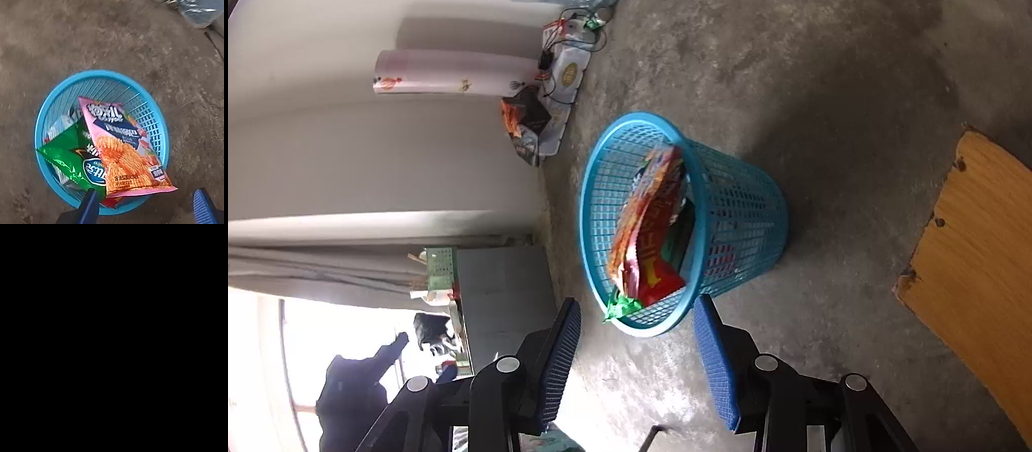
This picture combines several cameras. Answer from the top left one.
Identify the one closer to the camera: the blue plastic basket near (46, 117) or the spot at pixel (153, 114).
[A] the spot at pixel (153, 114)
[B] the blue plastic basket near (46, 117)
B
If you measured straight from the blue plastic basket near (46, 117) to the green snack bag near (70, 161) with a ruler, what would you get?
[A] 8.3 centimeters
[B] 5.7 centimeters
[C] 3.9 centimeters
A
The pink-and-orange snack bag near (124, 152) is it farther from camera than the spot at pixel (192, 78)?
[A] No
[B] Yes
A
